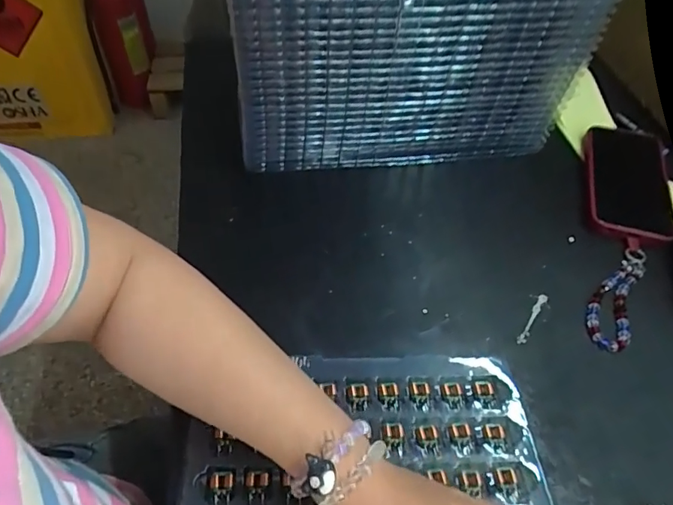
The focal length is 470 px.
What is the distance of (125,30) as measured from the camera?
150.1 cm

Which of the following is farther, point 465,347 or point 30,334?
point 465,347

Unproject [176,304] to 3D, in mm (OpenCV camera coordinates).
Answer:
(-94, 30, 271)

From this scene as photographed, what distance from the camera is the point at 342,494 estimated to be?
24.2 cm

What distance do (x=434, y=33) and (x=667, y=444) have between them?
0.370 metres

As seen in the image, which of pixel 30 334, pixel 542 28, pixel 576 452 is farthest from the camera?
pixel 542 28

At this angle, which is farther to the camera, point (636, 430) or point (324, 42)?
point (324, 42)

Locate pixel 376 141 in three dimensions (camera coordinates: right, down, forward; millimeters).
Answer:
(42, -118, 503)

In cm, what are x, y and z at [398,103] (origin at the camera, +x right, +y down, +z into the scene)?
(6.1, -14.8, 47.1)

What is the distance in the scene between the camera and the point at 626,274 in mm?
449

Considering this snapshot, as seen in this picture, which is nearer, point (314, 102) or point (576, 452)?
point (576, 452)

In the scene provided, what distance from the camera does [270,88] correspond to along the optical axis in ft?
1.420

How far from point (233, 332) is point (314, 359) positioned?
10.0 cm

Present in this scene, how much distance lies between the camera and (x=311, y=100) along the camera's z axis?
448 mm

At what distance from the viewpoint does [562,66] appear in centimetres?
47.6

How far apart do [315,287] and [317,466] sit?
19.7 cm

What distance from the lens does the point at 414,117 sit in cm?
49.2

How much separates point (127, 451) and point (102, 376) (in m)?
0.652

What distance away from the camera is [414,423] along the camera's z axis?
1.118ft

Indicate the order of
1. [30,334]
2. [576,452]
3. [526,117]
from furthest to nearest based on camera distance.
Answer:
1. [526,117]
2. [576,452]
3. [30,334]

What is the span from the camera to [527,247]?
469 mm

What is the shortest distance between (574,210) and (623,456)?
0.245 m

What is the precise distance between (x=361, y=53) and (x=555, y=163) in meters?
0.266
